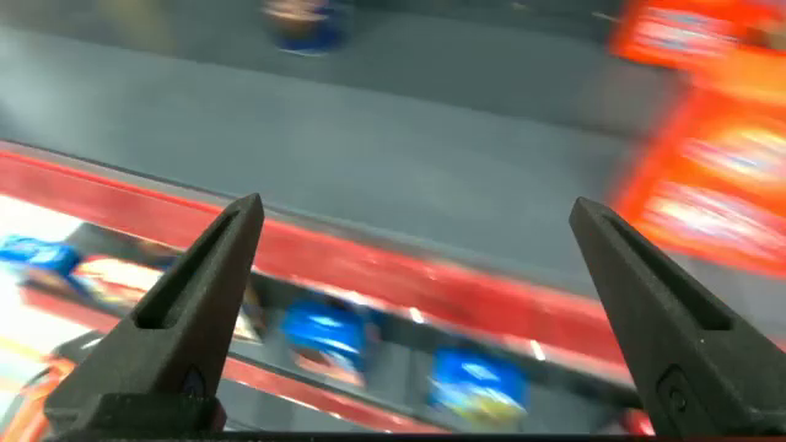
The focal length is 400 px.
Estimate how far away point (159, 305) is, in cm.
8.1
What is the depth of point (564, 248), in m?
0.26
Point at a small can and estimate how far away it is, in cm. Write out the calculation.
Location: (310, 22)
Edges: (273, 27), (348, 27)
Apparent size = 348 − 273 = 75 px
Real size ≈ 7.3 cm
Distance = focal length × real size ÷ apparent size = 400 × 7.3 ÷ 75 = 38.9 cm
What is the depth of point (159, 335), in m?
0.07
